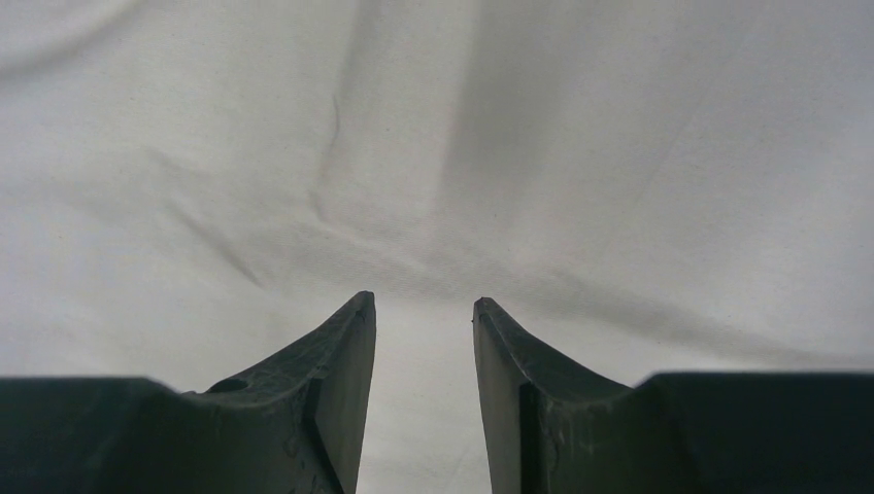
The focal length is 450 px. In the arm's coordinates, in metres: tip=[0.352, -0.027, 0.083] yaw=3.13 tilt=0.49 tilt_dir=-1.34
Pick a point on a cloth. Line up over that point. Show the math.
Cloth: pixel (590, 160)
Where the gripper would land: (443, 234)
Gap right in the picture ≈ 0.062 m
Gap up in the picture ≈ 0.038 m
Picture right, in the arm's axes = (cos(yaw), sin(yaw)) = (cos(3.13), sin(3.13)) = (-1.000, 0.012)
Picture up, in the arm's axes = (-sin(yaw), cos(yaw)) = (-0.012, -1.000)
Move = gap right * picture right + gap up * picture up = 0.062 * (-1.000, 0.012) + 0.038 * (-0.012, -1.000) = (-0.062, -0.037) m
Goal = tip + move = (0.352, -0.027) + (-0.062, -0.037) = (0.290, -0.064) m
Length of the move = sqrt((-0.062)^2 + (-0.037)^2) = 0.072 m
Lined up before moving (within 0.02 m)? 0.072 >= 0.02, so no
